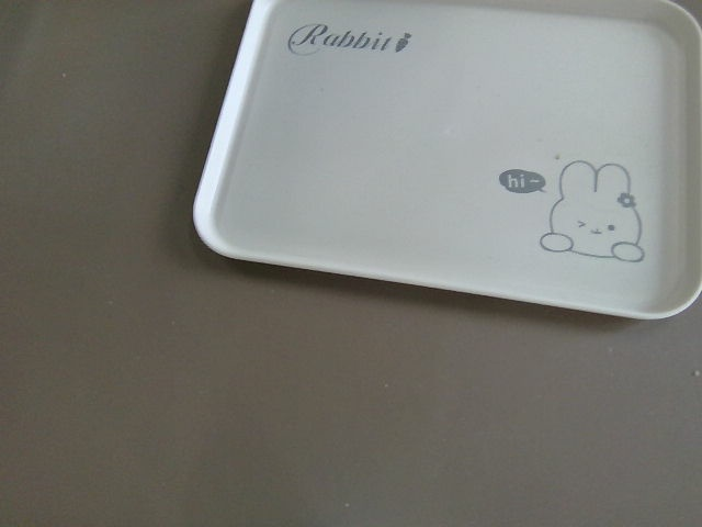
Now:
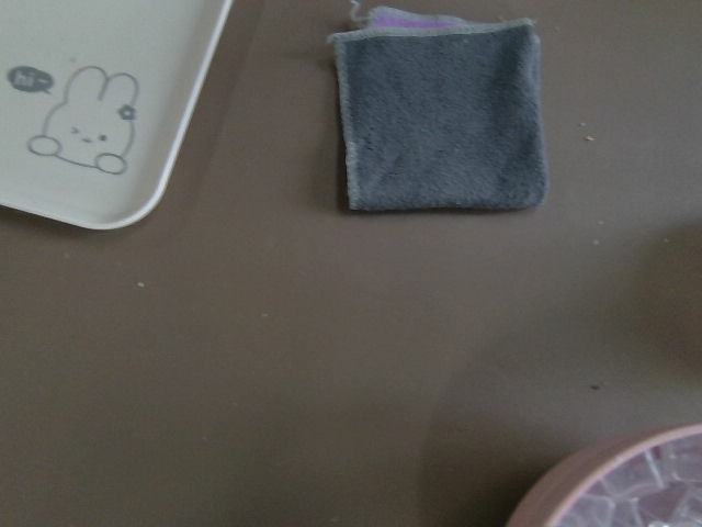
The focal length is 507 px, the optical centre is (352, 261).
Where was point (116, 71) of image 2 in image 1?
[603, 162]
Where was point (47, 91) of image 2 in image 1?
[542, 190]
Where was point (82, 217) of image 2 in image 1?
[619, 309]
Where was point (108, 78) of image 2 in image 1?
[596, 170]
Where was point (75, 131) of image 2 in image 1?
[581, 224]
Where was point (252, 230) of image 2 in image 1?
out of view
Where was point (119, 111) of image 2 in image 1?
[618, 200]
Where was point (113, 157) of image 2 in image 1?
[628, 245]
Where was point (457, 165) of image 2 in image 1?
out of view
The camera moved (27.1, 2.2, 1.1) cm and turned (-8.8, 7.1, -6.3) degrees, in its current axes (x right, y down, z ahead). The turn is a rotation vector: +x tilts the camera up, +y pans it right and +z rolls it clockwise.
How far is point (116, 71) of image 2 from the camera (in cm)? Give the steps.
Same point in image 1: (603, 162)
Lens distortion: small
Without the rotation = (603, 162) rotated by (8.8, -7.1, 6.3) degrees = (550, 111)
Disparity in x = 550 - 116 = 434 px
Pixels from centre = 550 - 352 = 198 px
Depth = (focal length * move right - pixels from centre * move ahead) / disparity = (507 * 27.1 - 198 * 1.1) / 434 = (13739.7 - 217.8) / 434 = 13521.9 / 434 = 31.2 cm
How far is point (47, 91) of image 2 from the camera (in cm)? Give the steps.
Same point in image 1: (542, 190)
Lens distortion: small
Without the rotation = (542, 190) rotated by (8.8, -7.1, 6.3) degrees = (488, 131)
Disparity in x = 488 - 47 = 441 px
Pixels from centre = 488 - 352 = 136 px
Depth = (focal length * move right - pixels from centre * move ahead) / disparity = (507 * 27.1 - 136 * 1.1) / 441 = (13739.7 - 149.6) / 441 = 13590.1 / 441 = 30.8 cm
